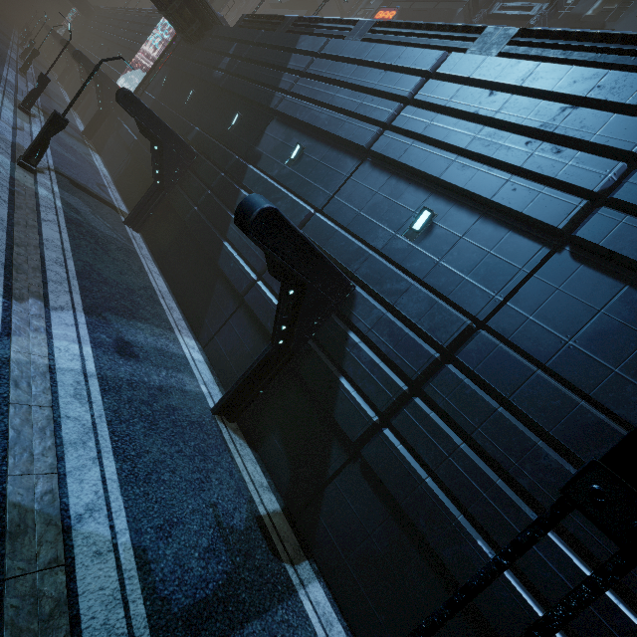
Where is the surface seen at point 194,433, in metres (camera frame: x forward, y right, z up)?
(7.25, -2.82, -2.62)

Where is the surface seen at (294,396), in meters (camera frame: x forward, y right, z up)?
(8.31, -0.64, -2.04)

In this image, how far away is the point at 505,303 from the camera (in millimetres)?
6680

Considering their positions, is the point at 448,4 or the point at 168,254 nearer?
the point at 168,254

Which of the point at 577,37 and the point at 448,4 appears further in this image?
the point at 448,4

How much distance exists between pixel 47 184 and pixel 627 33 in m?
18.6

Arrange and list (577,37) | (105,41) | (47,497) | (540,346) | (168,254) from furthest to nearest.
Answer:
1. (105,41)
2. (168,254)
3. (577,37)
4. (540,346)
5. (47,497)

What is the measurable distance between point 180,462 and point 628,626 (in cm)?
725

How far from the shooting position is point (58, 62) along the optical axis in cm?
5088

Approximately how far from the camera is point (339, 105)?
36.3 ft

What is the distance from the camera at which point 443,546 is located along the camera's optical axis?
5.50m

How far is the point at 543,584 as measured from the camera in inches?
187

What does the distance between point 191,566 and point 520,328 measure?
22.9 feet

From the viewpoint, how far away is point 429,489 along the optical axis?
589cm

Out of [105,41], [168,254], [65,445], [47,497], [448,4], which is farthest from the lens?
[105,41]

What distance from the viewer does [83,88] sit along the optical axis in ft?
38.8

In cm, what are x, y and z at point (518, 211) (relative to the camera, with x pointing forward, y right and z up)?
(676, 423, 227)

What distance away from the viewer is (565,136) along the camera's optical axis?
6781 mm

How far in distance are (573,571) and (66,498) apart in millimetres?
7308

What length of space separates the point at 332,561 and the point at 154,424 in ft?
15.2

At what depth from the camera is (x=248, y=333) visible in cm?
993

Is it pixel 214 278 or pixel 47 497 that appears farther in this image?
pixel 214 278

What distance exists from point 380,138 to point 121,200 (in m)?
16.3
